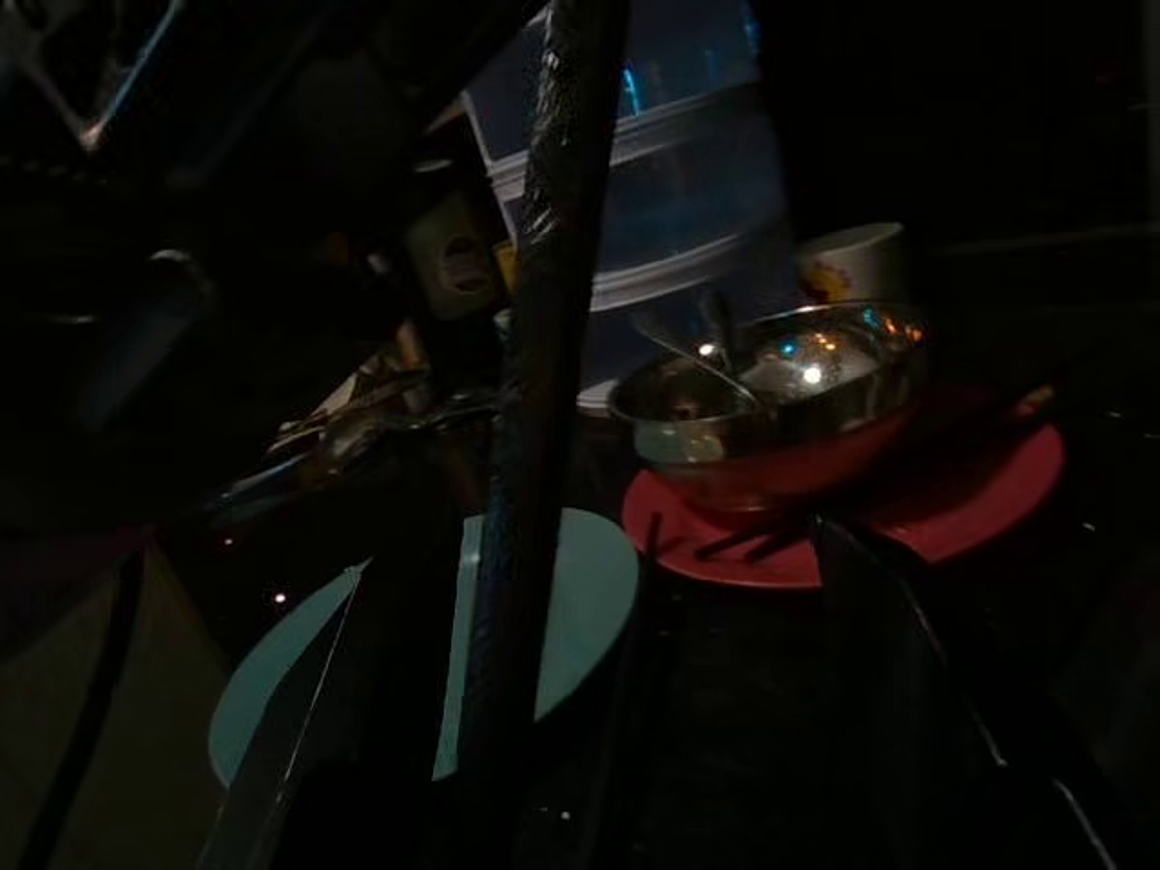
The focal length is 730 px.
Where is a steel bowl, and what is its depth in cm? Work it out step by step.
Position in the image: (847, 403)
Edge pixels: (646, 461), (927, 351)
Apparent size = √((927 - 646)² + (461 - 351)²) = 302 px
Actual size ≈ 13.6 cm
Depth = focal length · actual size / apparent size = 730 · 13.6 / 302 = 32.9 cm
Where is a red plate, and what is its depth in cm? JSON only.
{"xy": [981, 497], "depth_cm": 32.3}
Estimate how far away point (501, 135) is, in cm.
56.4
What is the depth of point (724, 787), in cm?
23.6
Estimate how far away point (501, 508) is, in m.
0.079
